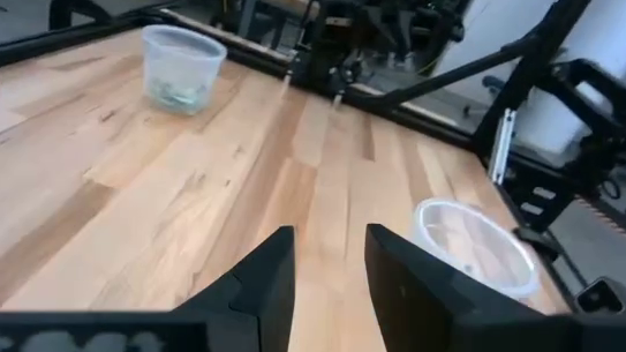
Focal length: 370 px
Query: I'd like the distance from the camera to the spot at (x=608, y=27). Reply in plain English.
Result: Close to 3220 mm.
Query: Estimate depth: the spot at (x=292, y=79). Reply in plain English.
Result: Looks like 734 mm.
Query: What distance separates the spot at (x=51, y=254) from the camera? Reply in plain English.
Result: Estimated at 258 mm.
